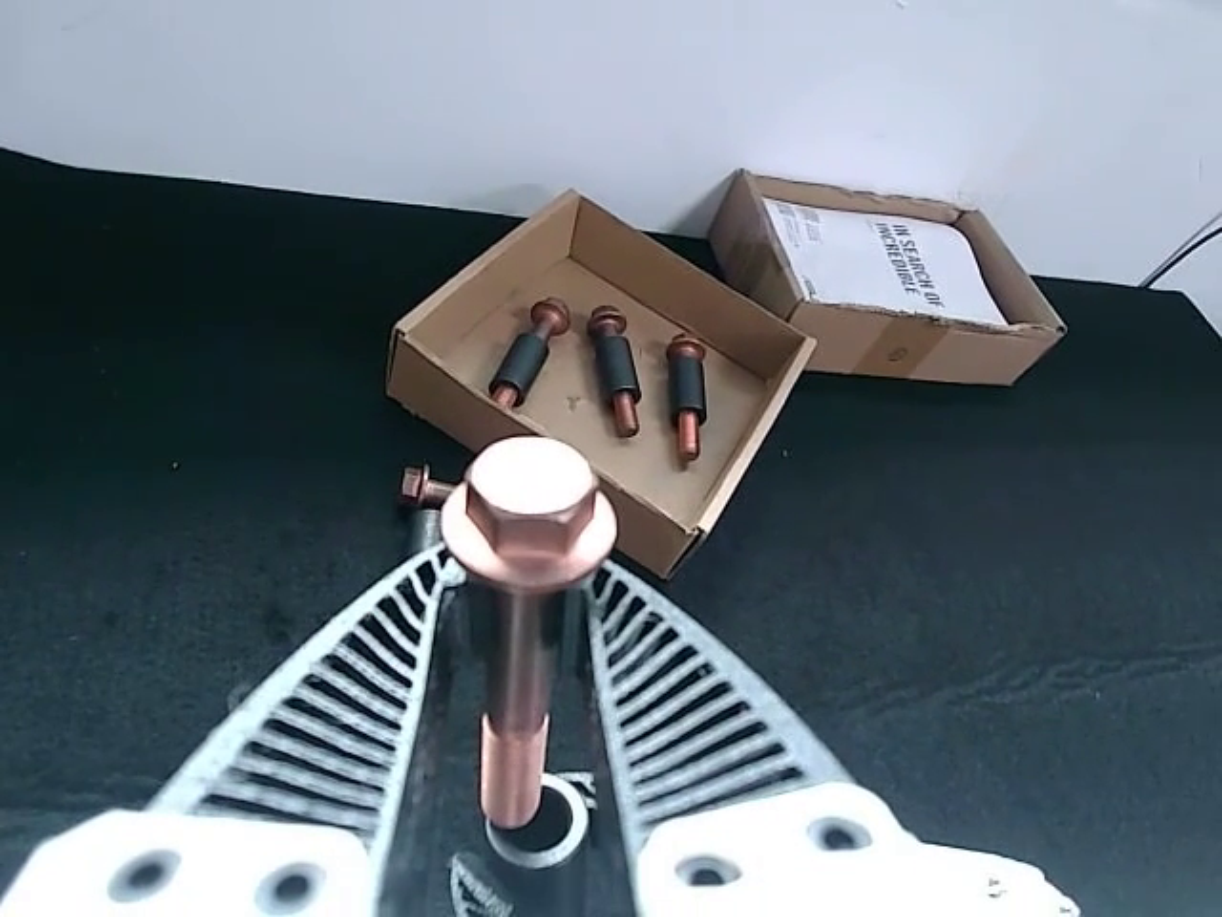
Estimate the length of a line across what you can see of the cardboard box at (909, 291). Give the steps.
Actual span ≈ 22.0 cm
Edge pixels: (717, 260), (1057, 315)
Span in pixels = √((1057 - 717)² + (315 - 260)²) = 344 px
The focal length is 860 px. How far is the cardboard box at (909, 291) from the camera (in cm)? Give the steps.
Distance from the camera = focal length · actual span / span in pixels = 860 · 22.0 / 344 = 55.0 cm
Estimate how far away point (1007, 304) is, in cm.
58.7
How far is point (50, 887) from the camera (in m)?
0.072
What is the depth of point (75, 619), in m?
0.322
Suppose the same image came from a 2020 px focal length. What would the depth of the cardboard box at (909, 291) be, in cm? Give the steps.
Distance from the camera = focal length · actual span / span in pixels = 2020 · 22.0 / 344 = 129.2 cm
